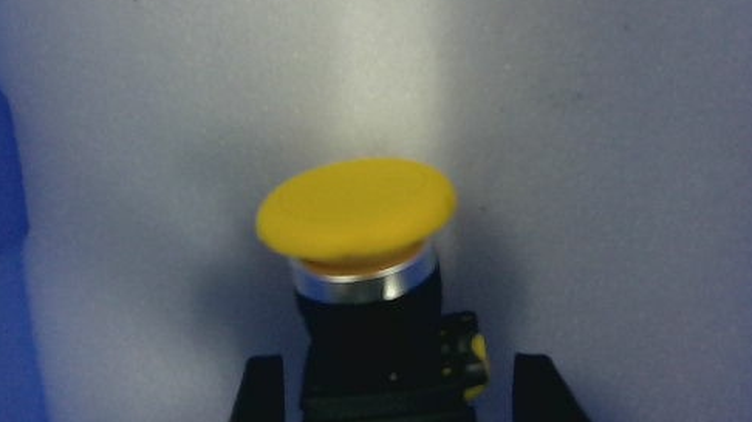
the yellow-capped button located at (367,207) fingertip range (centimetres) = 5
